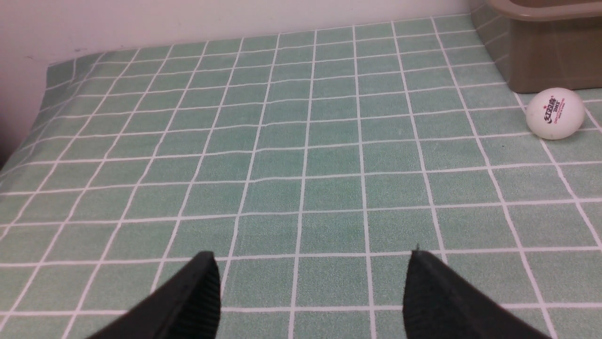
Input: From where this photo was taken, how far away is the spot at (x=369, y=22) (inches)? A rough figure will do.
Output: 22
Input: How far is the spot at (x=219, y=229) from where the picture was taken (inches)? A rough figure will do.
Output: 13
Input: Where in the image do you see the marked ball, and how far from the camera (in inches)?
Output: (x=555, y=113), 13 inches
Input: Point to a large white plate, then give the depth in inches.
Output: no large white plate in this image
